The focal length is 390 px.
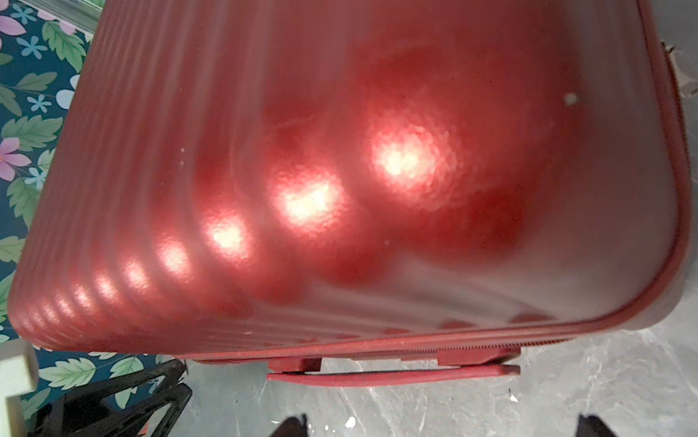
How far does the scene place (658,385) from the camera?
20.3cm

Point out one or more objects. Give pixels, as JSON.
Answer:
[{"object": "luggage", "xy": [367, 117]}]

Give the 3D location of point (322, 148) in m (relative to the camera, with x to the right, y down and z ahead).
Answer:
(-0.004, -0.011, 0.069)

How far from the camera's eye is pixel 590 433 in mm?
76

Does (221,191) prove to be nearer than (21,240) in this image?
Yes

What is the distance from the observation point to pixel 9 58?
75.8 centimetres

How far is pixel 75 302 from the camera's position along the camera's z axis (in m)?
0.172

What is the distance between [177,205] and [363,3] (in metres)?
0.063

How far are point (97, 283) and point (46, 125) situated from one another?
0.769 meters

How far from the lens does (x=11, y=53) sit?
2.492 feet

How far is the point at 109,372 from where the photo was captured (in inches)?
31.66

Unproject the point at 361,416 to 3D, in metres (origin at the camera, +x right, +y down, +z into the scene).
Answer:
(0.016, 0.179, 0.383)

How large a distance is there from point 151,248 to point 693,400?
0.273m

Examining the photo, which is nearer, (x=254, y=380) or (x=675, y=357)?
(x=675, y=357)

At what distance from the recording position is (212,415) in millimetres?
591

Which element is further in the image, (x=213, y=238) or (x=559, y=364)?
(x=559, y=364)

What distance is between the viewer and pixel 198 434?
606 millimetres
